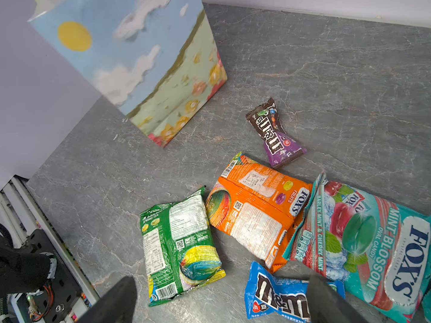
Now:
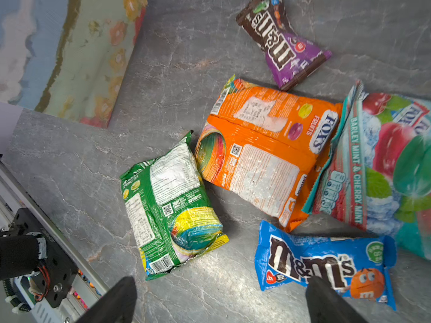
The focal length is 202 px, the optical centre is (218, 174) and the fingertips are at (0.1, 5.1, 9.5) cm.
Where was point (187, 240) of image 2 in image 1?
[192, 271]
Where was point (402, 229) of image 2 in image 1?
[348, 277]
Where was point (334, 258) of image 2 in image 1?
[303, 295]
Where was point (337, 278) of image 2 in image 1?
[304, 311]
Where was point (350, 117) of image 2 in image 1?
[317, 194]
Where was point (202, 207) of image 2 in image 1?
[208, 246]
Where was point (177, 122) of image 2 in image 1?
[193, 177]
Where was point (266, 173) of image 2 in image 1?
[258, 225]
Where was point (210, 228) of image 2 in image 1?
[211, 264]
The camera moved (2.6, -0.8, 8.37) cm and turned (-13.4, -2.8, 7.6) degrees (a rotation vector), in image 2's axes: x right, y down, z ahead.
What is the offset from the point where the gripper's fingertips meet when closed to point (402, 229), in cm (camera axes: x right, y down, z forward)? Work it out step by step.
Same point in image 1: (348, 277)
Lens distortion: small
With the camera's turn undone = (348, 277) rotated by (13.4, 2.8, -7.6) degrees = (361, 208)
Disparity in x = 361 - 402 = -41 px
Pixels from centre = 361 - 218 = 143 px
Depth = (focal length * move right - pixels from centre * move ahead) / disparity = (202 * 2.6 - 143 * 8.37) / (-41) = (525.2 - 1196.91) / (-41) = -671.71 / (-41) = 16.4 cm
Right of the camera: about 14.9 cm
Down from the camera: about 4.2 cm
From the fingertips = (right, down, depth) - fingertips = (14.9, 4.2, 16.4) - (0.1, 5.1, 9.5) = (14.8, -0.9, 6.9) cm
Would closing now pinch that exact spot? no
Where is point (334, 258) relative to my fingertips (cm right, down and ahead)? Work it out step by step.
Same point in image 1: (303, 295)
Lens distortion: small, but non-square pixels can throw off triangulation
Depth: about 18.5 cm
Right of the camera: about 10.6 cm
Down from the camera: about 7.2 cm
From the fingertips = (right, down, depth) - fingertips = (10.6, 7.2, 18.5) - (0.1, 5.1, 9.5) = (10.5, 2.1, 9.0) cm
Would closing now pinch that exact spot? no
